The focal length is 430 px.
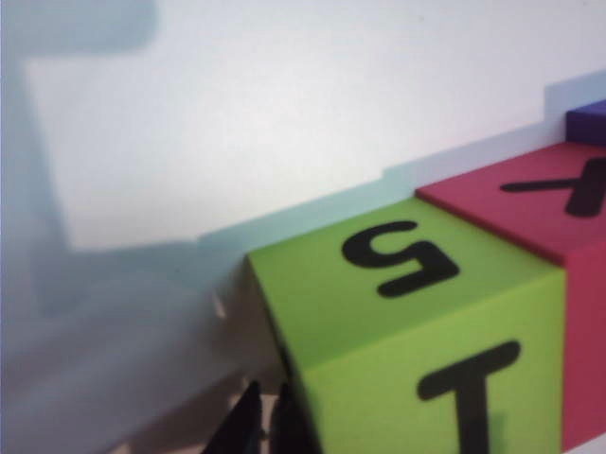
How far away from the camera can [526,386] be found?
0.275ft

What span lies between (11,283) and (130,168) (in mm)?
37

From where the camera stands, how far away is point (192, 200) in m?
0.104

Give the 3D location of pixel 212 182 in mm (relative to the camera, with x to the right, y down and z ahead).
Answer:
(-24, -11, 104)

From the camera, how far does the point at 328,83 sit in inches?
4.11

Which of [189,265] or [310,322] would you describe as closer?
[310,322]

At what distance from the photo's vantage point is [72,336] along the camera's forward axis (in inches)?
4.15

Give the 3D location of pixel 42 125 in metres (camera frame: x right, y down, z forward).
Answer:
(-0.055, -0.021, 0.089)

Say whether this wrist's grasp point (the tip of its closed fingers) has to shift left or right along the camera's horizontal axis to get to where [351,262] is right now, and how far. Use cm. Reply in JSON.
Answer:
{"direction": "right", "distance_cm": 1.8}

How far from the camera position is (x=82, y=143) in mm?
92

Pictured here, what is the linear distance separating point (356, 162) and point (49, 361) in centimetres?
9.1

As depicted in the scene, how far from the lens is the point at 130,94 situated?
9.2 cm

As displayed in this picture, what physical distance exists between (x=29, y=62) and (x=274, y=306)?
0.068 meters

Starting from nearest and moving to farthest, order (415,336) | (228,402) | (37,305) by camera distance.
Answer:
(415,336)
(37,305)
(228,402)

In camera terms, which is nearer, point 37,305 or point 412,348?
point 412,348

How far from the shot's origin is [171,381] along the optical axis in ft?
0.387

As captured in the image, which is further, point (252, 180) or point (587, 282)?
point (252, 180)

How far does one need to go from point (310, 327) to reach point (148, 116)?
0.058m

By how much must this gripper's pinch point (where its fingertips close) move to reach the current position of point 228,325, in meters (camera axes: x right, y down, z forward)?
(-0.013, -0.011, 0.023)

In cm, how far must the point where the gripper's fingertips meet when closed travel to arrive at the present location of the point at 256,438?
1.1

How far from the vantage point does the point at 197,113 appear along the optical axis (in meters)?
0.097

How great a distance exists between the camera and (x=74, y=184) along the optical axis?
95 mm

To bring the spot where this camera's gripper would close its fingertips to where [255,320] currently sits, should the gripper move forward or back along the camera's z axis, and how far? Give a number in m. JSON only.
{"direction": "forward", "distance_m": 0.025}

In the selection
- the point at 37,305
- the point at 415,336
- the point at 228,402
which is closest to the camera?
the point at 415,336

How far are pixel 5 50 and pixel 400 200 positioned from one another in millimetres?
96

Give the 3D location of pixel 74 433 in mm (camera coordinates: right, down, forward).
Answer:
(-63, 54, 114)

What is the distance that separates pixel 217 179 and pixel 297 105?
0.026 metres
